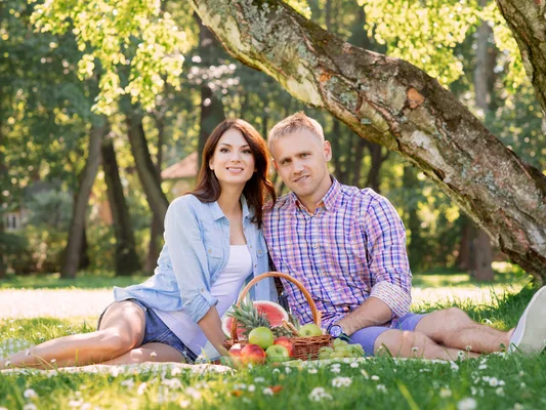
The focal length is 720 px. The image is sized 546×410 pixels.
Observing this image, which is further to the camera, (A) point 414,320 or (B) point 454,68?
(B) point 454,68

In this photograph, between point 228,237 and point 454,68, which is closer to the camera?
point 228,237

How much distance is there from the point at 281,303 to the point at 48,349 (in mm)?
1697

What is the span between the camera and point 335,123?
23511 millimetres

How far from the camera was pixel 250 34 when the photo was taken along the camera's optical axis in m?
5.64

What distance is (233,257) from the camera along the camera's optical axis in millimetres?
4794

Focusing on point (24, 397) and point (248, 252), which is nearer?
point (24, 397)

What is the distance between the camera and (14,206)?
21548 millimetres

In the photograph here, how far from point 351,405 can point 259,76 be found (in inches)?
628

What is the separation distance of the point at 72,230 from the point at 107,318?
15.9 metres

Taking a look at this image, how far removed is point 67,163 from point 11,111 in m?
6.13

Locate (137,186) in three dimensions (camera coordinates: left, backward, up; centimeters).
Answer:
(659, -3523, 92)

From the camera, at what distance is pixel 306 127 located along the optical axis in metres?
4.86

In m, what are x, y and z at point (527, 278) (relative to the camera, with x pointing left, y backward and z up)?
(-2.46, -6.99, -0.71)

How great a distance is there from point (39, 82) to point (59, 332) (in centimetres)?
1248

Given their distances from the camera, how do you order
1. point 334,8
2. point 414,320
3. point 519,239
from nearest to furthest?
1. point 414,320
2. point 519,239
3. point 334,8

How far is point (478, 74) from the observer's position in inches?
689

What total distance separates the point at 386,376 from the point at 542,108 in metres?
3.44

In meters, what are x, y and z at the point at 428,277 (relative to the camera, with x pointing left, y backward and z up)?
(-4.84, -22.44, -2.24)

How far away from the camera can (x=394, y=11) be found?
918 centimetres

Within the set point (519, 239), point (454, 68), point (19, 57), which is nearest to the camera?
point (519, 239)

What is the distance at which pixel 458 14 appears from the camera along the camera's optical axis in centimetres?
916

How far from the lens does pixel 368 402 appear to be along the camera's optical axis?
271 centimetres
